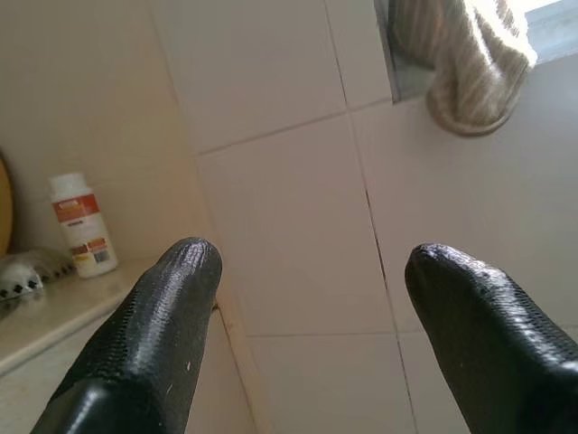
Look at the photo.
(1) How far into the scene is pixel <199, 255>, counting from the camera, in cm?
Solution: About 8.8 centimeters.
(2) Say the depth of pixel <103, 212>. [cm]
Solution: About 56.7 centimeters.
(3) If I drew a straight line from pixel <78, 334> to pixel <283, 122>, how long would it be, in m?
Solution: About 0.304 meters.
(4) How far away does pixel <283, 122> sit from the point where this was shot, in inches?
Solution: About 16.6 inches.
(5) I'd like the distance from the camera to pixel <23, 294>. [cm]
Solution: About 54.5 centimeters.
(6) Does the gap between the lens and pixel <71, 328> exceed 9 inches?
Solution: Yep.
